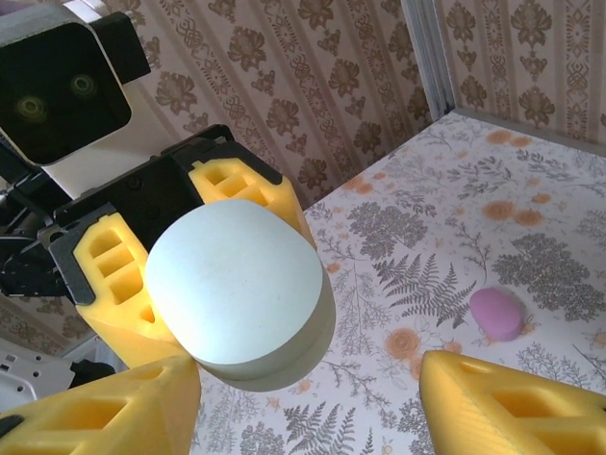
Question: How far into the scene is the pink egg-shaped case at x=496, y=314, counting from the camera? No need to be exact. Answer in a sentence.
Answer: The pink egg-shaped case at x=496, y=314 sits about 394 mm away.

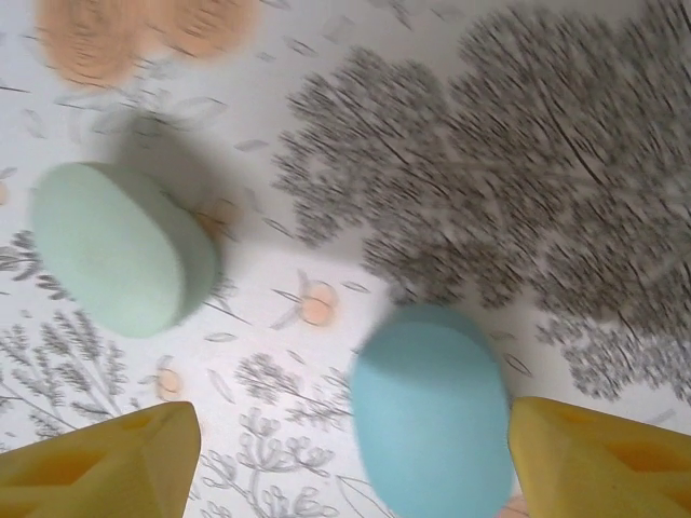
Question: How far into the scene is the blue case at x=433, y=416, counting from the camera? No need to be exact. Answer in a sentence.
Answer: The blue case at x=433, y=416 sits about 107 mm away.

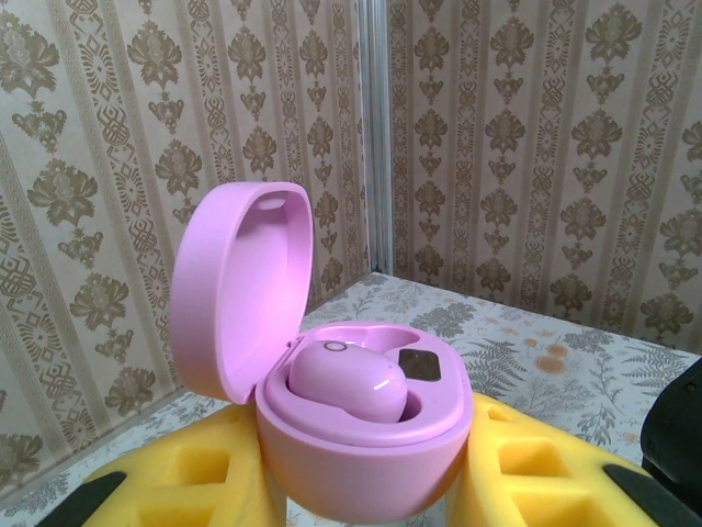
Question: How far into the scene is the spot at x=646, y=122, counting from the camera? No need to be exact. Answer in a sentence.
Answer: The spot at x=646, y=122 sits about 600 mm away.

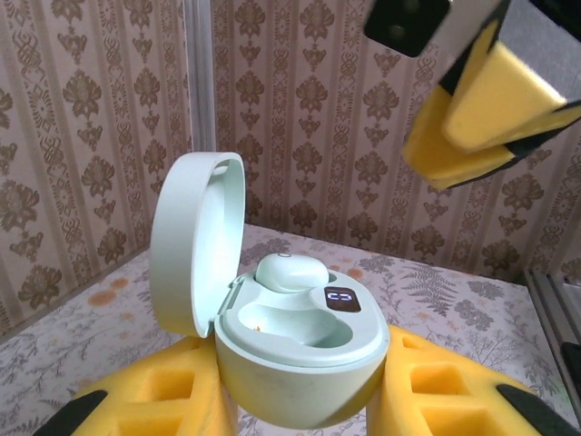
Question: How far into the scene is the mint-green charging case at x=300, y=362, counting from the camera? No need to be exact. Answer in a sentence.
Answer: The mint-green charging case at x=300, y=362 sits about 62 mm away.

